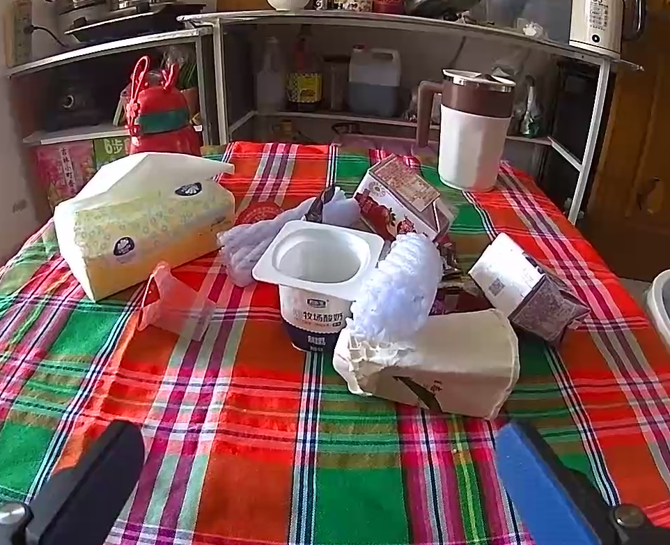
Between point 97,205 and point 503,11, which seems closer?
point 97,205

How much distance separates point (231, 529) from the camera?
15.9 cm

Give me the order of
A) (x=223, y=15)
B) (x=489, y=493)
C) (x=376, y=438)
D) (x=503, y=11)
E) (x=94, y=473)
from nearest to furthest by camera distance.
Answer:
(x=94, y=473)
(x=489, y=493)
(x=376, y=438)
(x=223, y=15)
(x=503, y=11)

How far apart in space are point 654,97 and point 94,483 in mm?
1477

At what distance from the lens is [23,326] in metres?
0.256

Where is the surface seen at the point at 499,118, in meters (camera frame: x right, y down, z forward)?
(0.184, -0.174, 0.436)

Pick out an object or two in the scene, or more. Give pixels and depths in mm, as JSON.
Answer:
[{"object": "trash", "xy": [425, 359], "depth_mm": 195}]

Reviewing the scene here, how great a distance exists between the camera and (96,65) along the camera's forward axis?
1.082 metres

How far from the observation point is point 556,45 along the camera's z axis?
876 mm

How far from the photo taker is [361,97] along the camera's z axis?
126.9 cm

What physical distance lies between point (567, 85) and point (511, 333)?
1.387m

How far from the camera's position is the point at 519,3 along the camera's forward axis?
99.1 centimetres

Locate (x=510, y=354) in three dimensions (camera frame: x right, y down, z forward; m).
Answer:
(0.084, 0.038, 0.189)

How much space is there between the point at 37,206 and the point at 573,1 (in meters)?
1.780

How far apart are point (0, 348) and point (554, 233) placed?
1.677 ft

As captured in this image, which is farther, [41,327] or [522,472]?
[41,327]

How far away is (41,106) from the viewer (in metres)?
1.111

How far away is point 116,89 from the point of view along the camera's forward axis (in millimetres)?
1112
